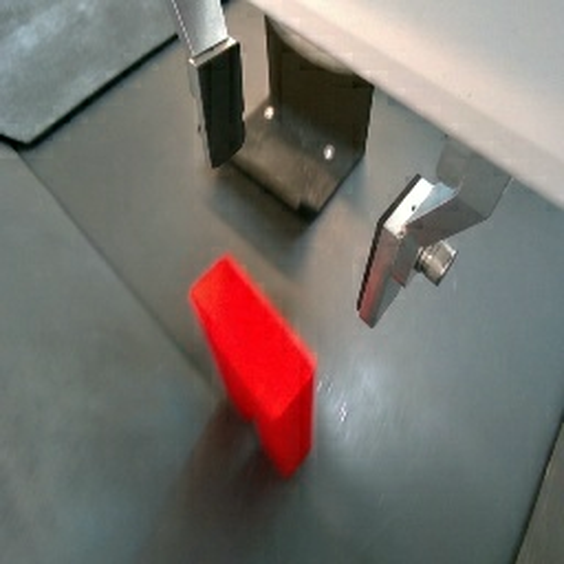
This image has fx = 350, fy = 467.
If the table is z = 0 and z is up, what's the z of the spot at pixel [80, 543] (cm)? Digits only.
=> 8.5
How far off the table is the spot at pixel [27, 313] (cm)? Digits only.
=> 6.4
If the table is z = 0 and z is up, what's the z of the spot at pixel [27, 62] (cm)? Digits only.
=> 4.2
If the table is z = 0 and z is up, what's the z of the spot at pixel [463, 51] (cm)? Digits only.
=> 20.0
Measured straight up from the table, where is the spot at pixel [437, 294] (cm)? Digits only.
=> 0.0
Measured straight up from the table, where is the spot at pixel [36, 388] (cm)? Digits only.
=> 7.6
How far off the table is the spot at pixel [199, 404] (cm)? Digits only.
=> 2.1
